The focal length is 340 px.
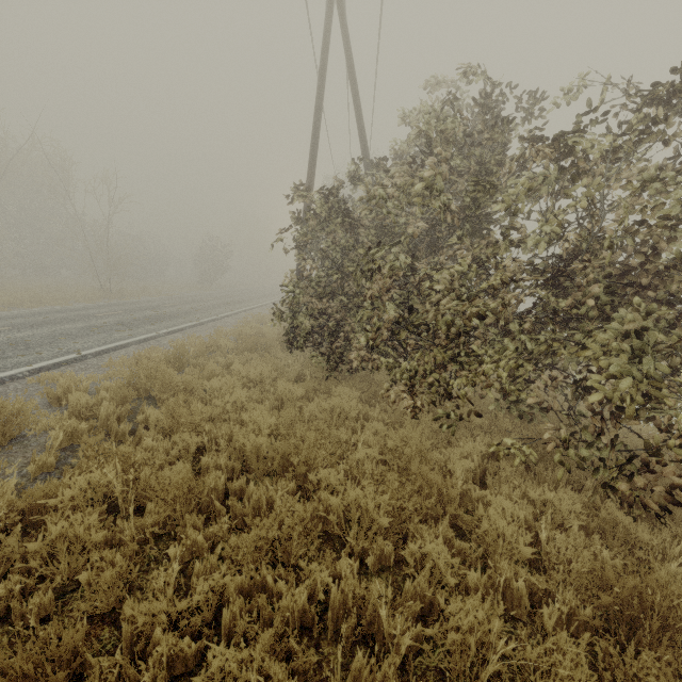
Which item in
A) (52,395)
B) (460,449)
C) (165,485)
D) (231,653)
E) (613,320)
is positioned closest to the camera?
(231,653)

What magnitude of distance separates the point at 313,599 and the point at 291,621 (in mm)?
333

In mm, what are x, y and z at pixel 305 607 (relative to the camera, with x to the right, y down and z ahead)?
(-281, 2099, 2682)

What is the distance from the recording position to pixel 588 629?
108 inches

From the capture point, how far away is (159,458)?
14.5 feet

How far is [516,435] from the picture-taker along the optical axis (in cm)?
572

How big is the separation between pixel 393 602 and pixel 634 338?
11.8 feet

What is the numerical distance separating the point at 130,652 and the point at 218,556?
941 millimetres

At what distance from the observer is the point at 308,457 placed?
4.41 m

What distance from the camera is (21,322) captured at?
37.4 ft

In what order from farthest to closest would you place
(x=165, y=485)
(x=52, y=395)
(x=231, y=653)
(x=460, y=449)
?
(x=52, y=395) → (x=460, y=449) → (x=165, y=485) → (x=231, y=653)

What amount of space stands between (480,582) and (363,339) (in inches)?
117

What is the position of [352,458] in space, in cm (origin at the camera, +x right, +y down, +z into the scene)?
(15, 153, 443)

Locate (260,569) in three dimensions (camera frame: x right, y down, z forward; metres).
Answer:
(-0.71, 2.03, 3.03)

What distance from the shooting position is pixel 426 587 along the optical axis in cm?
284

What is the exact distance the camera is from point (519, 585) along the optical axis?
9.33ft

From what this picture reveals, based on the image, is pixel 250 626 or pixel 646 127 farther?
pixel 646 127

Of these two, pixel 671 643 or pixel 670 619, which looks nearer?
pixel 670 619

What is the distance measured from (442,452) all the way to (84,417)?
5.60 metres

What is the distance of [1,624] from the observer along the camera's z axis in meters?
2.57

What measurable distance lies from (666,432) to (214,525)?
527 centimetres

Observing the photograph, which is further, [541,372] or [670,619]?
[541,372]

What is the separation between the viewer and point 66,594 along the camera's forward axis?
2.84 meters
